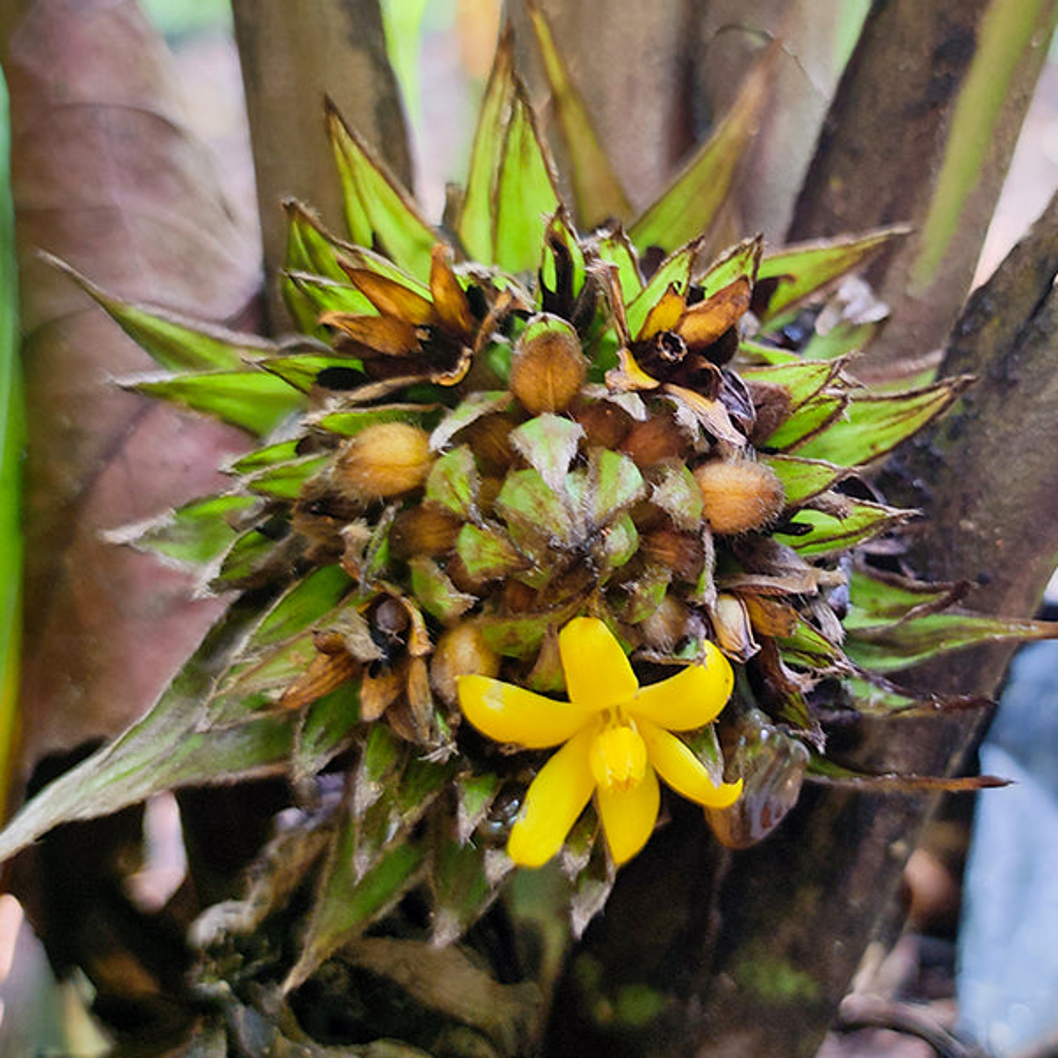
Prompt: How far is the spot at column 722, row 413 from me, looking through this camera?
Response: 0.162 metres

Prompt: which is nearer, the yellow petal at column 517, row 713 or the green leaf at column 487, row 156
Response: The yellow petal

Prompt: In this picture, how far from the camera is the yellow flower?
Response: 0.159 metres

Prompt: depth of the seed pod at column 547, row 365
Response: 0.161 metres

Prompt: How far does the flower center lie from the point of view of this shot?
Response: 0.157 metres

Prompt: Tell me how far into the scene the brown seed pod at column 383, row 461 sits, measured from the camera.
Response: 0.165 metres

